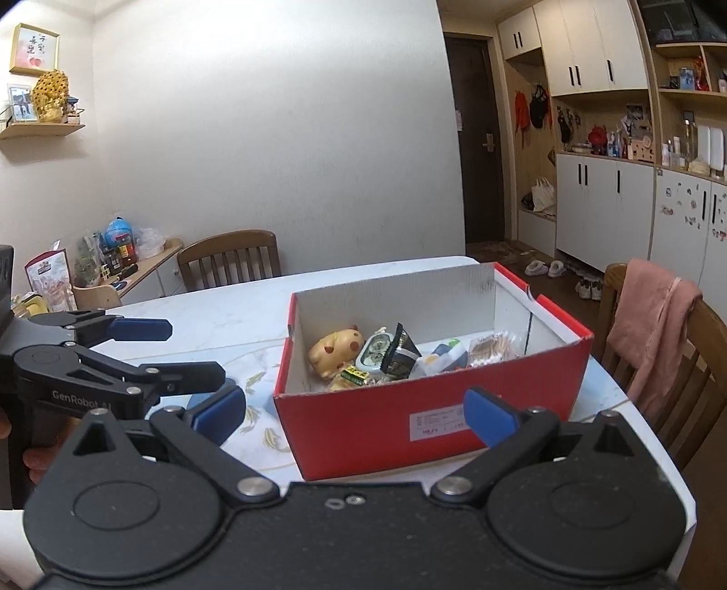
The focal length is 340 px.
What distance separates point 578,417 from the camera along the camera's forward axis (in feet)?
0.963

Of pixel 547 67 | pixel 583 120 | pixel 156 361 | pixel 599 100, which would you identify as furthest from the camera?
pixel 583 120

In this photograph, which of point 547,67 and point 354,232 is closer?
point 354,232

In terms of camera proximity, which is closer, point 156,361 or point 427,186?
point 156,361

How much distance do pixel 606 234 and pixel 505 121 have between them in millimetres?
1506

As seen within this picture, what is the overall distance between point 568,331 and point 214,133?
4.706 ft

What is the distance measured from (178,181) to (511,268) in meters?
2.446

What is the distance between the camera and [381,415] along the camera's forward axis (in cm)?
25.1

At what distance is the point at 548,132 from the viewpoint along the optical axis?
2.297m

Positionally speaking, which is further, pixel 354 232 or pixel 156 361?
pixel 354 232

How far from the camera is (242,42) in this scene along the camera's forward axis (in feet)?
3.400

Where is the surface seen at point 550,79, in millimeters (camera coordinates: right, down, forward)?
(1455, -1741, 1788)

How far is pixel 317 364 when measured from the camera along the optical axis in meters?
0.409

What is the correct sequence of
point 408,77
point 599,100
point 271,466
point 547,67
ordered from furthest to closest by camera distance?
point 547,67 → point 599,100 → point 408,77 → point 271,466

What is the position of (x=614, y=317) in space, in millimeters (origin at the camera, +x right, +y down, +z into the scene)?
(570, 13, 590)

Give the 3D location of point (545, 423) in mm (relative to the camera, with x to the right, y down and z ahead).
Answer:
(50, 30, 76)

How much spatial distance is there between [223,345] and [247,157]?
1.022 meters

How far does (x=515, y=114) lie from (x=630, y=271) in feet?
9.048

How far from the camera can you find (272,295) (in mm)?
713

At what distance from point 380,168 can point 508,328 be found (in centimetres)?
111.8

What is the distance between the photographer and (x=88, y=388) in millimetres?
111

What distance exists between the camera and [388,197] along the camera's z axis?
139.5 centimetres

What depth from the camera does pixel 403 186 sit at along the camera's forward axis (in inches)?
54.43
